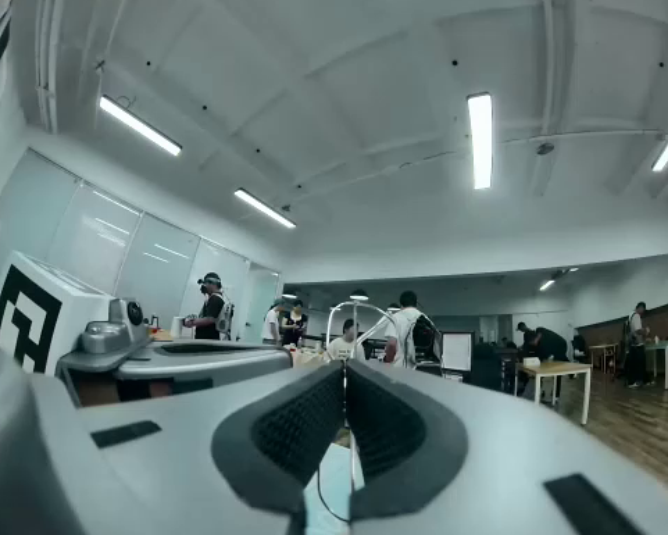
depth reading for the point at (356, 128) - 2.64 meters.
estimated depth of the point at (268, 181) - 3.67 meters.
the point at (221, 138) rearward offset from the point at (467, 121) - 0.73 meters.
